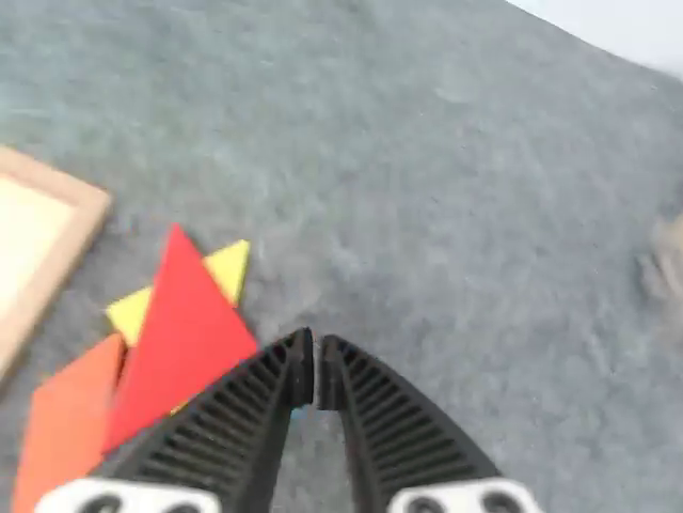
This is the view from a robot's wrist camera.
the spot at pixel 202,50 z-depth (centimetres) = 26.3
the spot at pixel 41,385 distance to camera (centimetres) = 18.0
closer to viewer the spot at pixel 628,233 vs the spot at pixel 539,24 = spot at pixel 628,233
the spot at pixel 226,92 range from camera (centimetres) = 26.0
farther object (the spot at pixel 578,377 | the spot at pixel 121,106) = spot at pixel 578,377
d(the spot at pixel 121,106, the spot at pixel 628,233) (centimetres) = 34.2
3D dist the spot at pixel 539,24 to the spot at pixel 578,377 (centimetres) = 29.8
